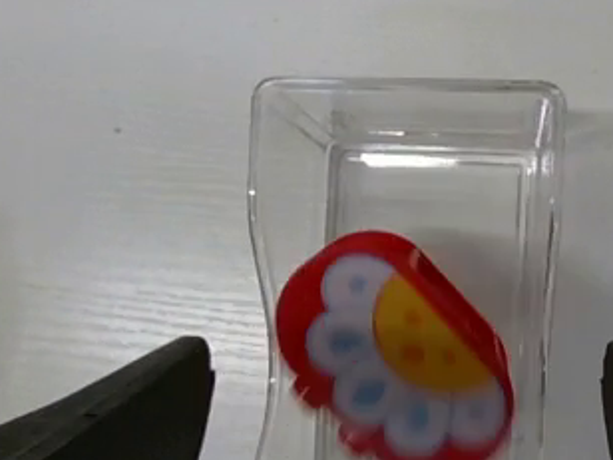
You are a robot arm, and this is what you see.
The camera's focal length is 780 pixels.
The photo places the point at 612,128 at a depth of 24 centimetres.
In this image, the depth of the point at 273,18 is roughly 27 centimetres.
The point at 389,263 appears at a camera distance of 19 centimetres.
By my estimate, the point at 323,349 is 19 centimetres from the camera.
The range from the camera to the point at 343,146 is 26 centimetres.
